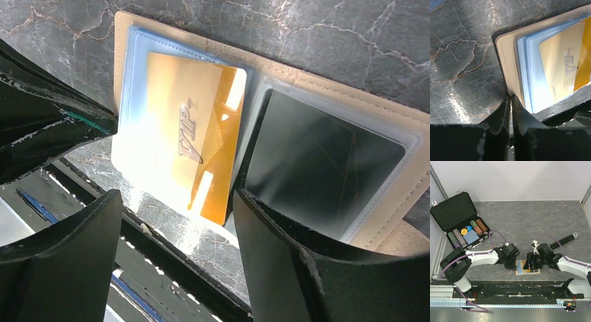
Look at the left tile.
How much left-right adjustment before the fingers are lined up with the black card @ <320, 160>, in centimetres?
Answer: 6.0 centimetres to the right to line up with the black card @ <320, 160>.
